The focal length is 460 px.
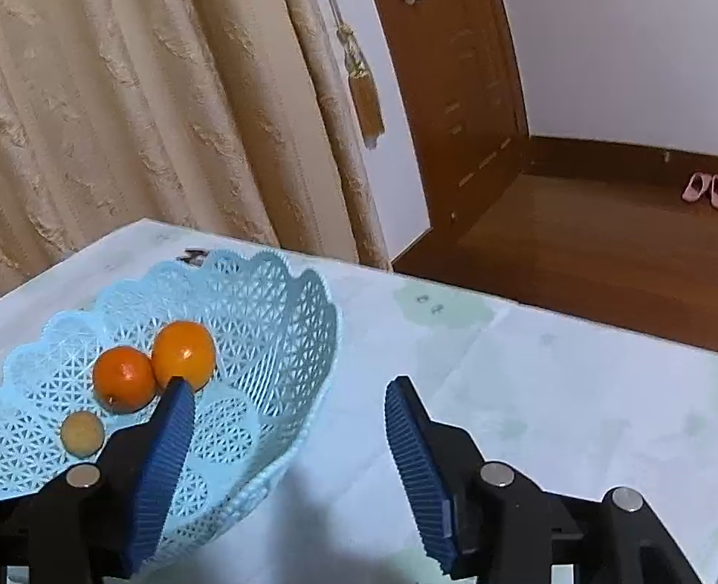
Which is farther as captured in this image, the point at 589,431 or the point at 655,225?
the point at 655,225

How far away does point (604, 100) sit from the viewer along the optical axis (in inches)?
73.45

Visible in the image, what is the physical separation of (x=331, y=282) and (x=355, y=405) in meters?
0.118

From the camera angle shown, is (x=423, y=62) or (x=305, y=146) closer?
(x=305, y=146)

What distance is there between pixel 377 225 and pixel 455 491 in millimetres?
1051

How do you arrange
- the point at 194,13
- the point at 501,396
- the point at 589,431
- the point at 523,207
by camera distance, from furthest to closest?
the point at 523,207 > the point at 194,13 > the point at 501,396 > the point at 589,431

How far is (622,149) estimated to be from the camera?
6.348 ft

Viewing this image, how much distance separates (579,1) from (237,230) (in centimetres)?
193.5

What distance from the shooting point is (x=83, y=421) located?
0.691ft

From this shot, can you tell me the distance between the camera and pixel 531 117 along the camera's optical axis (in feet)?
7.159

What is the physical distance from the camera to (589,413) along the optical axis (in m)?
0.180

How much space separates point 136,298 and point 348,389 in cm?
15.2

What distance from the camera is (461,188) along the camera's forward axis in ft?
5.832

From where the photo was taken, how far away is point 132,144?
0.709m

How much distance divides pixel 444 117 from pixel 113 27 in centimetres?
126.4

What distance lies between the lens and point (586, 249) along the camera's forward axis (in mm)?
1631

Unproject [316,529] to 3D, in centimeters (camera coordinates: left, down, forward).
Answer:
(1.4, 9.4, 16.4)

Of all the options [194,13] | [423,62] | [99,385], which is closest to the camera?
[99,385]

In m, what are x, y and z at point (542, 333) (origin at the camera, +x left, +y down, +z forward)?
(-0.097, 0.022, 0.228)

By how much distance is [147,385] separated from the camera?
9.12 inches

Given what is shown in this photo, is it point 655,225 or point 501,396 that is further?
point 655,225

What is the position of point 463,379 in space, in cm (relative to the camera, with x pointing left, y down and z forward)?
(-5.1, 4.2, 21.6)

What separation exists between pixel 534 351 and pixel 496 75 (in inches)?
80.01
